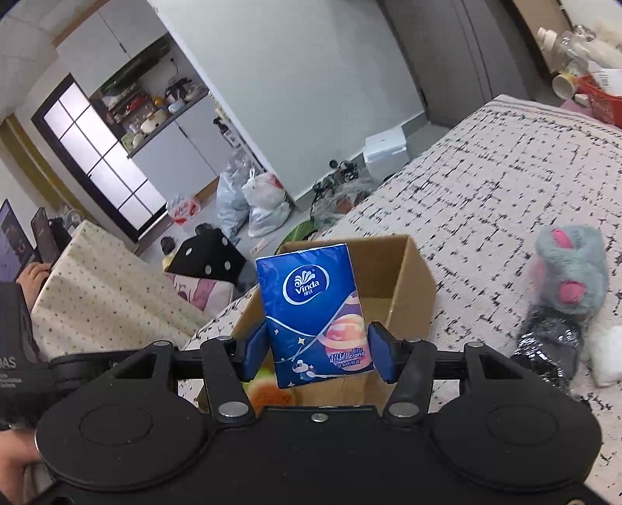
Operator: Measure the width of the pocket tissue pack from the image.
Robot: 4.4cm
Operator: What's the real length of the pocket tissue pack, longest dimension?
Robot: 6.1cm
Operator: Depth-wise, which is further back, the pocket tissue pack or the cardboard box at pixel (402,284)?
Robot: The cardboard box
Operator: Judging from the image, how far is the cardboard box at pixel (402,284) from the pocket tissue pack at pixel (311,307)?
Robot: 9.9cm
